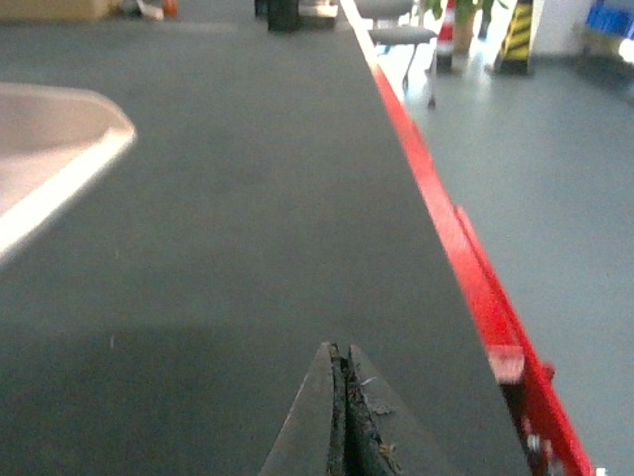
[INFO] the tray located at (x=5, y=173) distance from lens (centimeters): 31.3
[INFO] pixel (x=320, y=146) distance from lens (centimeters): 74.2
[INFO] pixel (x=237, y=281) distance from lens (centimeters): 46.2
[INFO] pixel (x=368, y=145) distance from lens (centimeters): 75.3
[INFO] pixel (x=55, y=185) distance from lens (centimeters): 27.7
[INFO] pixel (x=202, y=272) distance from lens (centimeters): 47.1
